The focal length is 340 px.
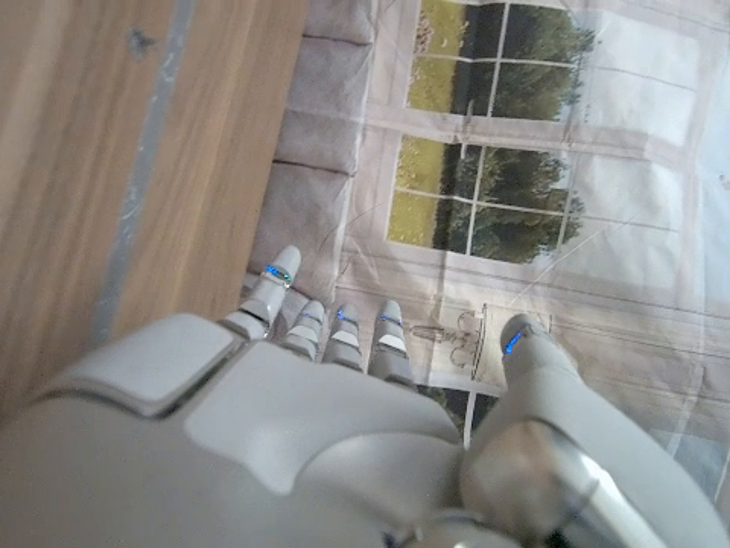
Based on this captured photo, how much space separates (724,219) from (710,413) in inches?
10.40

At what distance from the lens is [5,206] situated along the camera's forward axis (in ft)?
0.471

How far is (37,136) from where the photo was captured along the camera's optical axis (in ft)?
0.497

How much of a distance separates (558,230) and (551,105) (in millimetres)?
165

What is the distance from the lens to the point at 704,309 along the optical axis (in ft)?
1.571

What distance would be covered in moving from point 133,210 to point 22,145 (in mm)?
78

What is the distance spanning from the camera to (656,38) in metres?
0.491

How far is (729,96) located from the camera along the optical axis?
0.513 metres

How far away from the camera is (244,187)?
1.342 ft

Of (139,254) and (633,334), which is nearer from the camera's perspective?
(139,254)

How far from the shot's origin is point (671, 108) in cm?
48.2

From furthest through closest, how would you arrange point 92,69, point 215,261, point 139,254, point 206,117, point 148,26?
point 215,261
point 206,117
point 139,254
point 148,26
point 92,69

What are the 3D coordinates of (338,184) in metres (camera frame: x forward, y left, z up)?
(0.507, 0.039, 0.121)

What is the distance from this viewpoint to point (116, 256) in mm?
214

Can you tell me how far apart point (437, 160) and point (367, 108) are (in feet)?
0.419

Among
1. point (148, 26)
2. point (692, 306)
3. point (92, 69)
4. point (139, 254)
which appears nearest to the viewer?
point (92, 69)

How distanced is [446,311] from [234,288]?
0.978 ft

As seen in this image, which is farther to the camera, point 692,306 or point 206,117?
point 692,306

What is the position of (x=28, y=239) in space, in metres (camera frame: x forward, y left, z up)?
(0.156, 0.153, 0.014)

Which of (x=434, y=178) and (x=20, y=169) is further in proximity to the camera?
(x=434, y=178)

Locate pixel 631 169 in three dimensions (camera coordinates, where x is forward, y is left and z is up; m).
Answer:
(0.473, -0.373, 0.134)

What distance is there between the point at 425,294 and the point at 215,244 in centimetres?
29.0

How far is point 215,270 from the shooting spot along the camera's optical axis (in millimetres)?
372
